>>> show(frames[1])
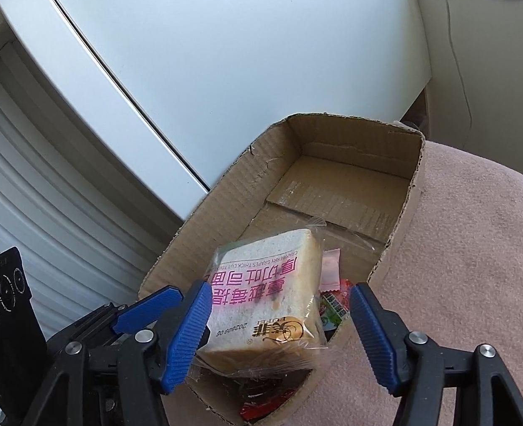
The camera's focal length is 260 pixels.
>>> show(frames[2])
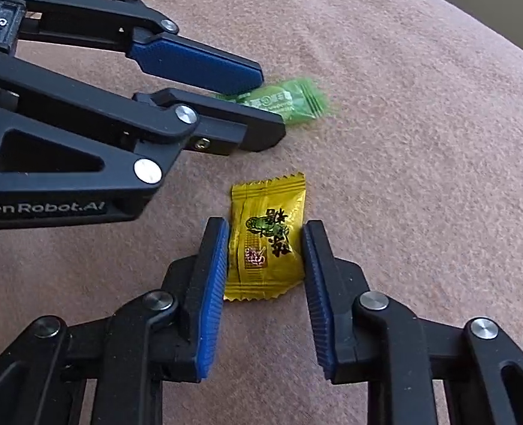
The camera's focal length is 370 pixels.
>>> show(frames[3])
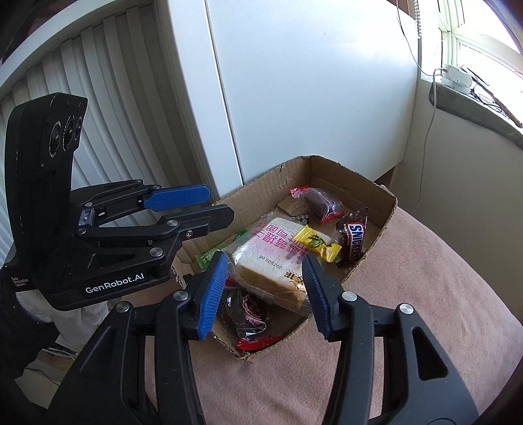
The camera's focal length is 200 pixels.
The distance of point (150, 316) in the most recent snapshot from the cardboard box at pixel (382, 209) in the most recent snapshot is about 27.9cm.
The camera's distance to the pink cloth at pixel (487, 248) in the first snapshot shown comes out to 15.0cm.
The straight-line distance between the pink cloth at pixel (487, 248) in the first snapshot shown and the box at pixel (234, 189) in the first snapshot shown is 24.8cm.
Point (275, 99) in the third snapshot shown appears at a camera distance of 23.3cm.
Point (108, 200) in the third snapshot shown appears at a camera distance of 11.9cm.
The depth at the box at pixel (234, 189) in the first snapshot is 26.8cm.
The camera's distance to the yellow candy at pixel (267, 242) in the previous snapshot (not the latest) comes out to 12.1cm.
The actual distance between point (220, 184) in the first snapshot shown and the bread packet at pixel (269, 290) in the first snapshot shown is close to 13.8cm.
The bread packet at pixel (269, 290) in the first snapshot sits 15.1cm from the camera.
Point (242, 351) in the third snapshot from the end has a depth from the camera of 12.3cm.
